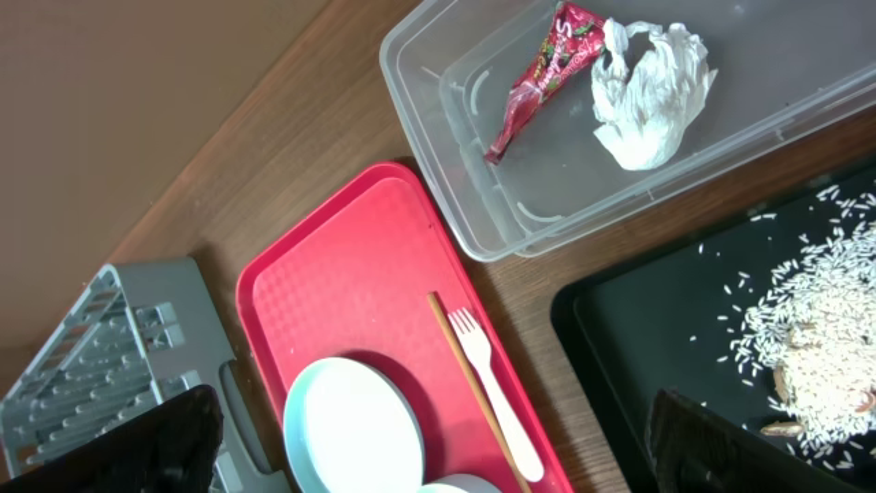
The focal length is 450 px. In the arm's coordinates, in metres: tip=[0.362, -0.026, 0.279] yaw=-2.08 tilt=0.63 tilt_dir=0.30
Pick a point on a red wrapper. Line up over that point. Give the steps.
Red wrapper: at (572, 43)
Spot straight below the gripper: (607, 288)
Error right in the picture: about -0.024 m
Error up in the picture: about 0.191 m
Picture right, in the arm's axes = (cos(yaw), sin(yaw)) = (cos(-2.08), sin(-2.08)) = (-0.487, -0.873)
Picture up, in the arm's axes = (-sin(yaw), cos(yaw)) = (0.873, -0.487)
Move = error right * picture right + error up * picture up = -0.024 * (-0.487, -0.873) + 0.191 * (0.873, -0.487) = (0.178, -0.072) m
Goal = tip + move = (0.362, -0.026) + (0.178, -0.072) = (0.540, -0.098) m
Length of the move = sqrt(0.178^2 + (-0.072)^2) = 0.192 m
Lined up to begin with (within 0.02 m)? 0.192 >= 0.02, so no
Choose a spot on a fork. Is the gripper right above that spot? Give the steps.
Fork: at (467, 327)
Spot straight below the gripper: (607, 288)
Error right in the picture: about -0.120 m
Error up in the picture: about -0.042 m
Picture right, in the arm's axes = (cos(yaw), sin(yaw)) = (cos(-2.08), sin(-2.08)) = (-0.487, -0.873)
Picture up, in the arm's axes = (-sin(yaw), cos(yaw)) = (0.873, -0.487)
Move = error right * picture right + error up * picture up = -0.120 * (-0.487, -0.873) + (-0.042) * (0.873, -0.487) = (0.022, 0.125) m
Goal = tip + move = (0.362, -0.026) + (0.022, 0.125) = (0.384, 0.099) m
Length of the move = sqrt(0.022^2 + 0.125^2) = 0.127 m
Lined up (within 0.02 m)? 0.127 >= 0.02, so no
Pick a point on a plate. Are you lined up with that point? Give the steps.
Plate: at (351, 429)
Spot straight below the gripper: (607, 288)
Error right in the picture: about -0.261 m
Error up in the picture: about -0.168 m
Picture right, in the arm's axes = (cos(yaw), sin(yaw)) = (cos(-2.08), sin(-2.08)) = (-0.487, -0.873)
Picture up, in the arm's axes = (-sin(yaw), cos(yaw)) = (0.873, -0.487)
Move = error right * picture right + error up * picture up = -0.261 * (-0.487, -0.873) + (-0.168) * (0.873, -0.487) = (-0.020, 0.310) m
Goal = tip + move = (0.362, -0.026) + (-0.020, 0.310) = (0.342, 0.284) m
Length of the move = sqrt((-0.020)^2 + 0.310^2) = 0.311 m
Lined up (within 0.02 m)? 0.311 >= 0.02, so no
